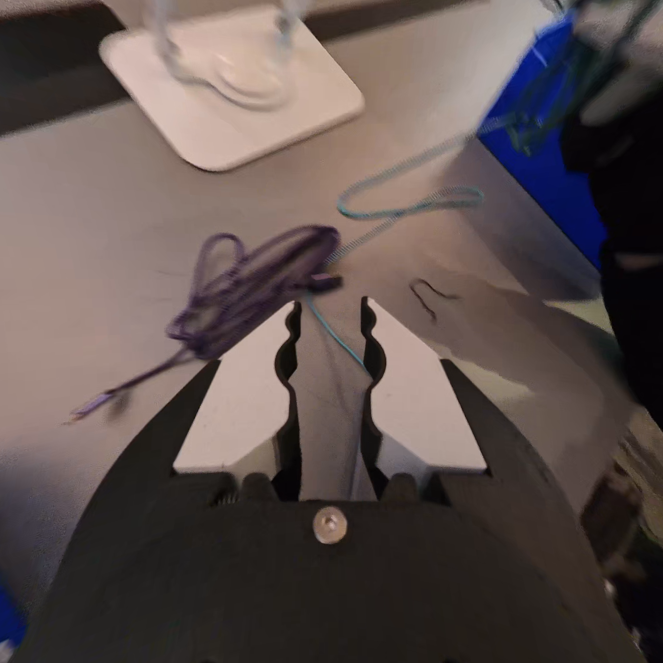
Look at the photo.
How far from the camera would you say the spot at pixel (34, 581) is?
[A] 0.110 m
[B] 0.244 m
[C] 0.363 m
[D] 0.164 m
[D] 0.164 m
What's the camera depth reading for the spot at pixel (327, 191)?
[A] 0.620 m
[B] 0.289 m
[B] 0.289 m
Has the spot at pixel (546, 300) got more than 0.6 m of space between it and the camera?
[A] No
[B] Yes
[A] No
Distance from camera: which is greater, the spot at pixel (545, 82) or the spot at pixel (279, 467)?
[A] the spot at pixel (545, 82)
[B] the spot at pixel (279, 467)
[A] the spot at pixel (545, 82)
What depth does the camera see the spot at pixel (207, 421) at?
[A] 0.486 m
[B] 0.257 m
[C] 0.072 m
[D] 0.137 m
[C] 0.072 m
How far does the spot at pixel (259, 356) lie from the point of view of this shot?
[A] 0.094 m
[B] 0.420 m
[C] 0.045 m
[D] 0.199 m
[A] 0.094 m
